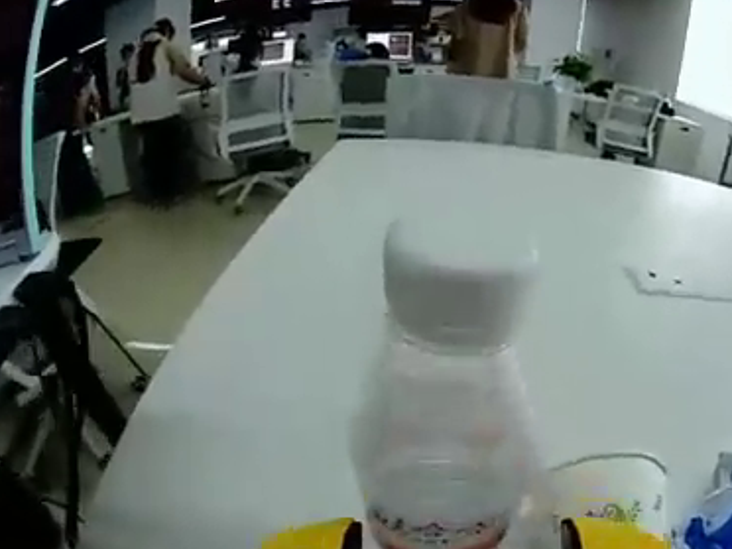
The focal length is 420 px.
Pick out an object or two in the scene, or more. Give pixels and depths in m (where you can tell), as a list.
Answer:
- white table [610,325]: 0.319 m
- clear water bottle [443,404]
- clear plastic cup [610,485]

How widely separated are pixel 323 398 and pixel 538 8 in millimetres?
5959

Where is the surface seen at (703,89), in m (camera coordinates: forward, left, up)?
(2.761, -3.052, 2.013)

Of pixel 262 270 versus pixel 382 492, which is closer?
pixel 382 492

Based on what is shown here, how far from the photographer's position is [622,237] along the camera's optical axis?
0.48 m

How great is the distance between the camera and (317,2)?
113.46 inches

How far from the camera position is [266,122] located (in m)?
2.63

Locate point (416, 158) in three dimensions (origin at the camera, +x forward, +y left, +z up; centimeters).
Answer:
(78.5, -8.9, 22.7)

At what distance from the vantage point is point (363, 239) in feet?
1.58

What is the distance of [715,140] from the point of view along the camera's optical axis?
2577mm

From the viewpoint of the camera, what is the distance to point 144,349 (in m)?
1.58

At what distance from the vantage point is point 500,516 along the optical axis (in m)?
0.10

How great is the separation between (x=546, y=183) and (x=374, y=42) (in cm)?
263.6

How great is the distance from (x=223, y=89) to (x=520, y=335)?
8.895 feet

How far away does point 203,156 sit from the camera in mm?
3046

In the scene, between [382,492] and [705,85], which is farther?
[705,85]

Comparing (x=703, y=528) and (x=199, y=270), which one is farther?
(x=199, y=270)

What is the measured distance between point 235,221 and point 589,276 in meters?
2.47
